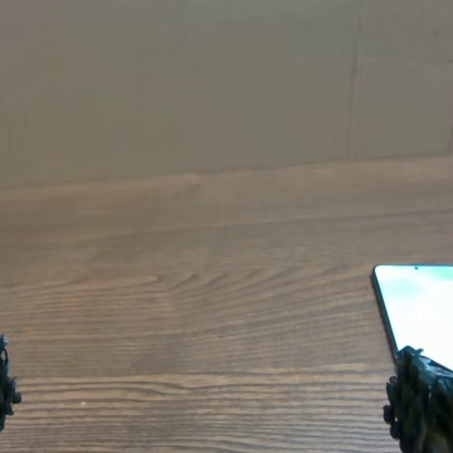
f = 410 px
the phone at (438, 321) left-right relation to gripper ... right
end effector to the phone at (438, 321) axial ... 171mm
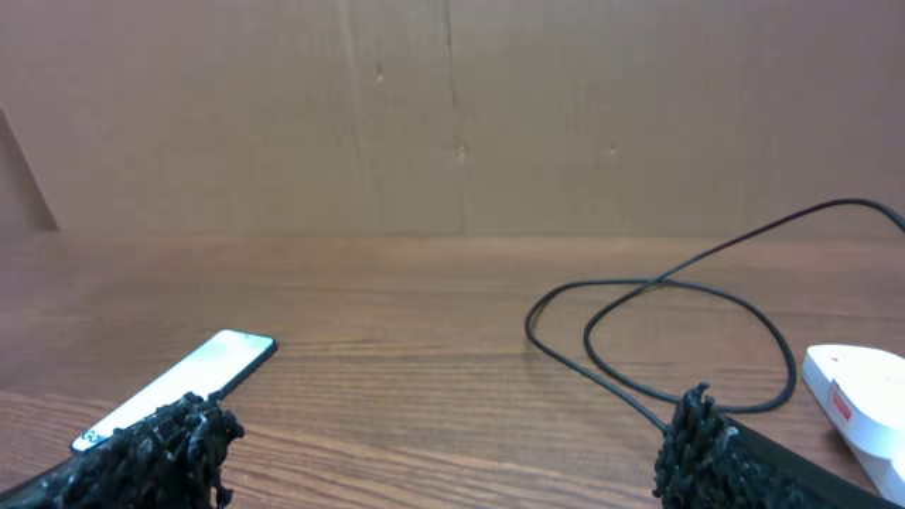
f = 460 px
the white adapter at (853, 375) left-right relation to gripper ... right
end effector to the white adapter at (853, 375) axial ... 163mm
